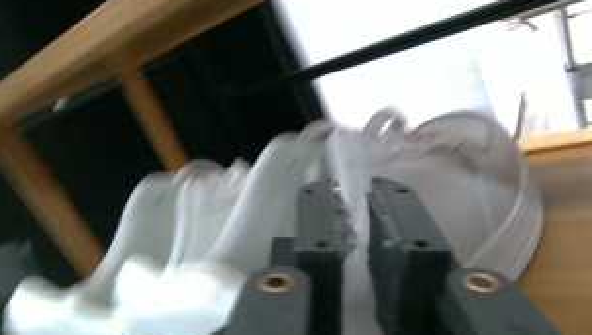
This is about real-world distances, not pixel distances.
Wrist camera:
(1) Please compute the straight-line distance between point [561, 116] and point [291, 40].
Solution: 1.40 metres
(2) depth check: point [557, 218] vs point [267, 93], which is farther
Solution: Point [267, 93]
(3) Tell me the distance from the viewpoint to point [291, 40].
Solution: 1.69 metres
